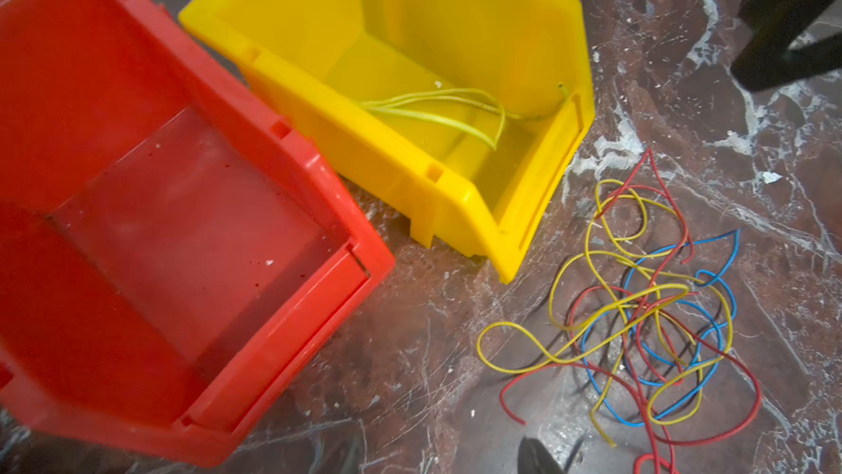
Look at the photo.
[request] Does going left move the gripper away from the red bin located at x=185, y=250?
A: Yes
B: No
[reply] B
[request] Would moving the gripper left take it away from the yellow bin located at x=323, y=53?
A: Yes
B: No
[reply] B
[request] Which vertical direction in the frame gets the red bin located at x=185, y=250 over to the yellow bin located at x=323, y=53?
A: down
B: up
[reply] B
